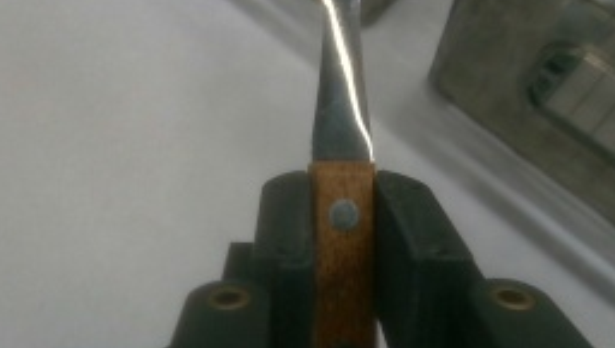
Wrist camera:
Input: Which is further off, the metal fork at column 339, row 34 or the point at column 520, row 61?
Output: the point at column 520, row 61
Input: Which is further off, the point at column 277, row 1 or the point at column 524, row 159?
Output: the point at column 277, row 1
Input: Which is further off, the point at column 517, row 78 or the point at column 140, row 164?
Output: the point at column 140, row 164
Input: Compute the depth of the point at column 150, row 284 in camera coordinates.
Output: 17.8 cm
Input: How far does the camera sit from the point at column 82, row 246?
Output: 18.3 cm
